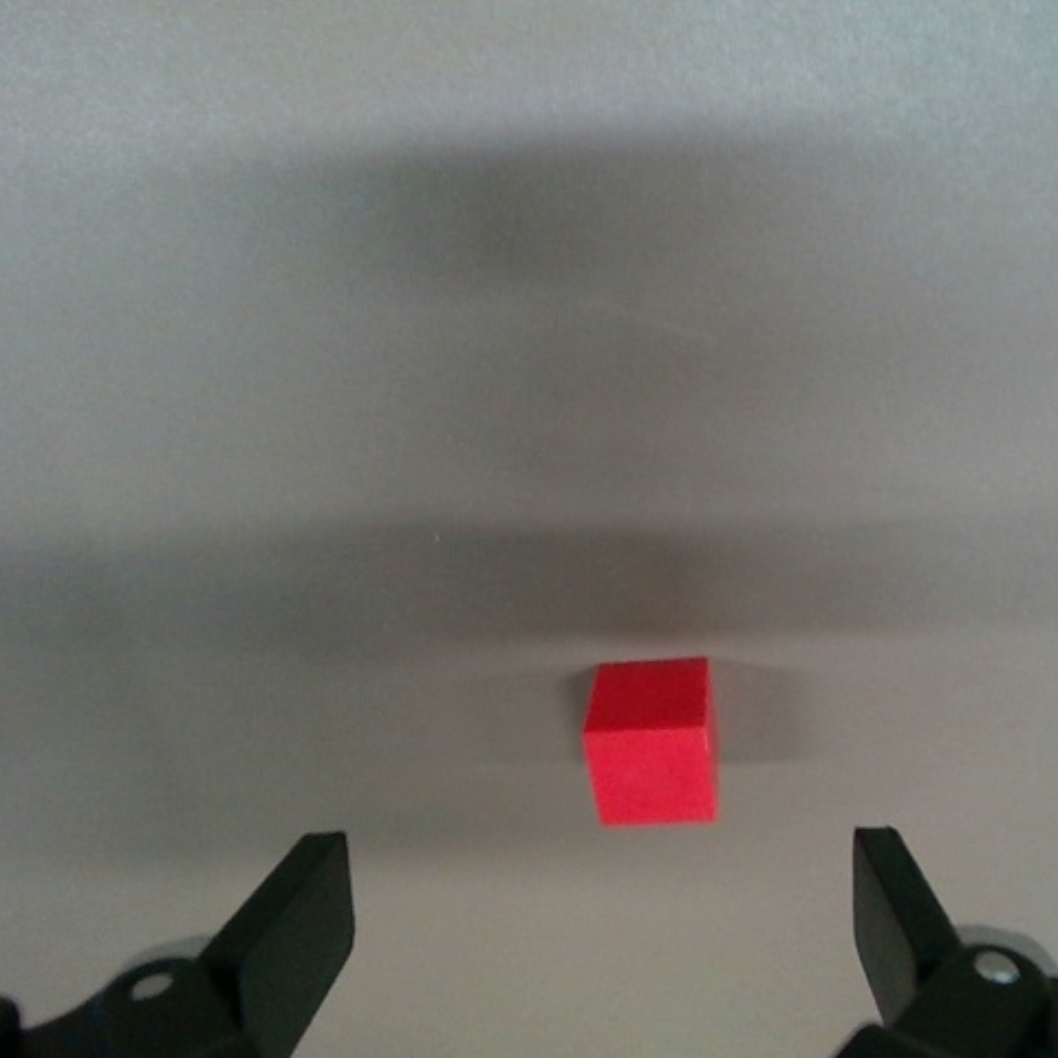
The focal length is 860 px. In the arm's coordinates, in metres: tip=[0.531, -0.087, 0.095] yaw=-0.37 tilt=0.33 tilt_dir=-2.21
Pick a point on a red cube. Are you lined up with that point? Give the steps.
Red cube: at (651, 739)
Where the gripper would land: (651, 584)
Gap right in the picture ~ 0.002 m
Gap up in the picture ~ -0.031 m
Picture right, in the arm's axes = (cos(yaw), sin(yaw)) = (cos(-0.37), sin(-0.37)) = (0.932, -0.362)
Picture up, in the arm's axes = (-sin(yaw), cos(yaw)) = (0.362, 0.932)
Move = gap right * picture right + gap up * picture up = 0.002 * (0.932, -0.362) + (-0.031) * (0.362, 0.932) = (-0.009, -0.030) m
Target = tip + move = (0.531, -0.087) + (-0.009, -0.030) = (0.522, -0.117) m
Length of the move = sqrt((-0.009)**2 + (-0.030)**2) = 0.031 m
Lined up (within 0.02 m)? 0.031 >= 0.02, so no
